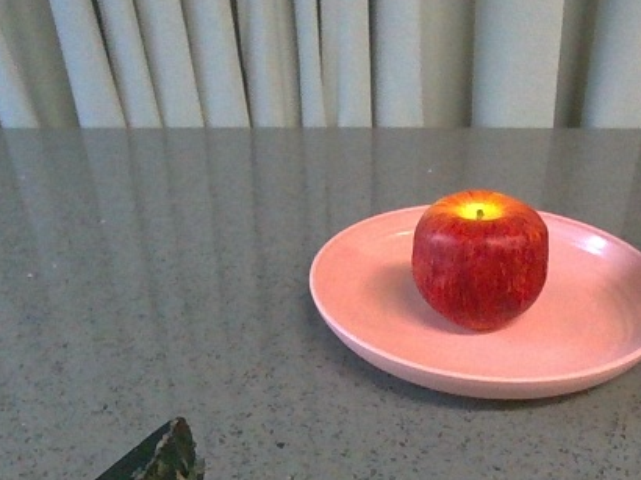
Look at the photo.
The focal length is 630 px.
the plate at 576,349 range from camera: 30.6 centimetres
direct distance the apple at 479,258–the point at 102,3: 54.8 centimetres
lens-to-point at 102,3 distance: 68.2 centimetres
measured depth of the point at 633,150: 62.3 centimetres
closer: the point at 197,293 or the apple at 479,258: the apple at 479,258
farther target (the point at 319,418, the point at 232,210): the point at 232,210
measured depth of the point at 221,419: 28.1 centimetres
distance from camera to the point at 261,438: 26.7 centimetres
